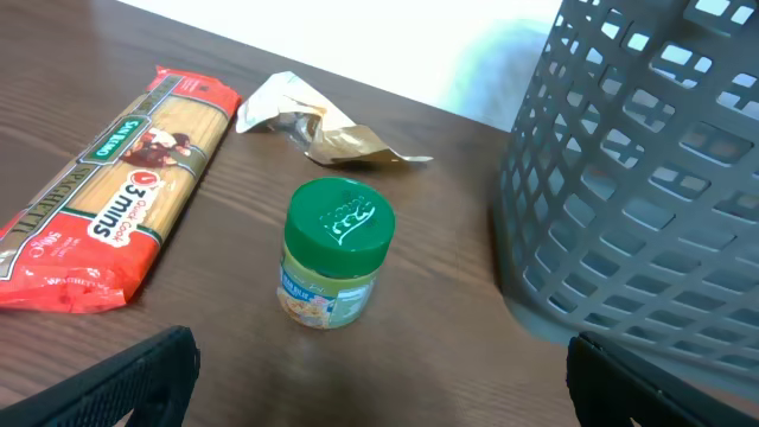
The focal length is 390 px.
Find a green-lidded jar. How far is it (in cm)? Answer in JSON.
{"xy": [340, 217], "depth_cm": 22.8}
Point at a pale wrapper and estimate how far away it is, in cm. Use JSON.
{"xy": [286, 104], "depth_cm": 40.7}
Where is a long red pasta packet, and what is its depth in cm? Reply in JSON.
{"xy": [83, 239], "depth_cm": 23.3}
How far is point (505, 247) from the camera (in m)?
0.350
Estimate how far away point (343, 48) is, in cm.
58.3
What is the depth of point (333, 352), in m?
0.254
